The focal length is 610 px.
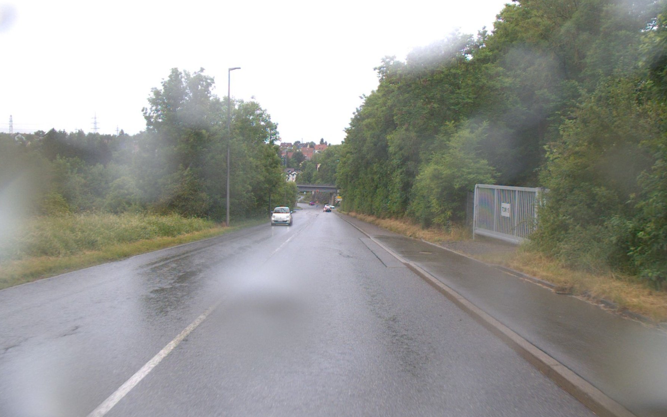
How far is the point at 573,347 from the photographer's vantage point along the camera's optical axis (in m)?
6.28

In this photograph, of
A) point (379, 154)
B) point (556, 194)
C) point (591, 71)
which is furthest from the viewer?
point (379, 154)

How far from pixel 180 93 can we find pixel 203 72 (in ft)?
7.16

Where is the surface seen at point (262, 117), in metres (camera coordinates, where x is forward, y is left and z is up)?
(49.76, 5.79, 7.07)

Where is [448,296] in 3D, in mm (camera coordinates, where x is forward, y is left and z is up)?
(10419, -1966, -1440)

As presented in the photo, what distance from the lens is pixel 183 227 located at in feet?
95.9

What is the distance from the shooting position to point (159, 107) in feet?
128

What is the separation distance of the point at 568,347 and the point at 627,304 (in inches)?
135

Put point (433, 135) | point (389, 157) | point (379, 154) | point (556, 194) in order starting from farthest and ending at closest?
point (379, 154), point (389, 157), point (433, 135), point (556, 194)

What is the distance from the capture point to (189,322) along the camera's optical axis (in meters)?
7.86

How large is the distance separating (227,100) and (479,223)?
1109 inches

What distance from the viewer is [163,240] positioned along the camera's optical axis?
22.8m

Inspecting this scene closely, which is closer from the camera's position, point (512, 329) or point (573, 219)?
point (512, 329)

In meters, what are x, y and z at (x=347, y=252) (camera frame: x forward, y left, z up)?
(19.88, -0.47, -1.38)

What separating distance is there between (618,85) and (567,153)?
3.36 meters

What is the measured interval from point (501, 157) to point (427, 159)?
754 inches

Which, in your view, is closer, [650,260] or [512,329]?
[512,329]

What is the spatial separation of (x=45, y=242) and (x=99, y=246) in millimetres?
2869

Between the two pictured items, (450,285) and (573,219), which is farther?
(573,219)

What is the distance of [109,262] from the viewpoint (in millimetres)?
15908

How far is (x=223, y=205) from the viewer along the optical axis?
151 ft

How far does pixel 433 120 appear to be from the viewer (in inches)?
1266

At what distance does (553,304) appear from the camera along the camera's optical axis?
370 inches
